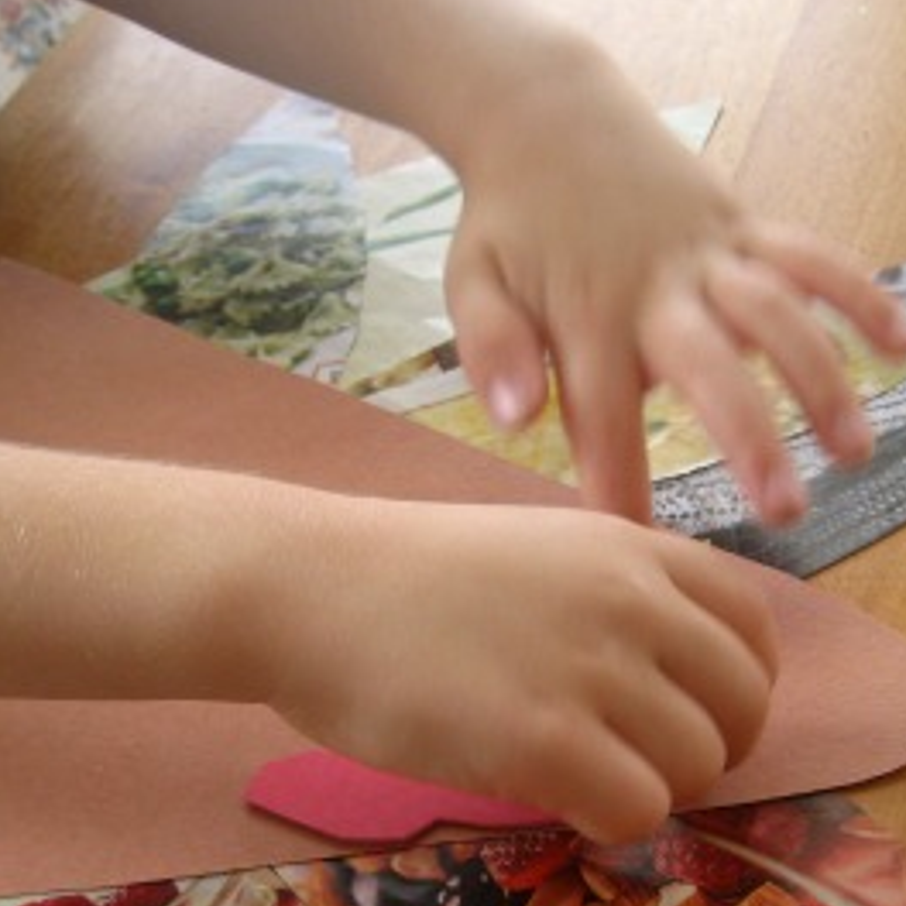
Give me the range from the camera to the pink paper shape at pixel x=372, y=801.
18.5 inches
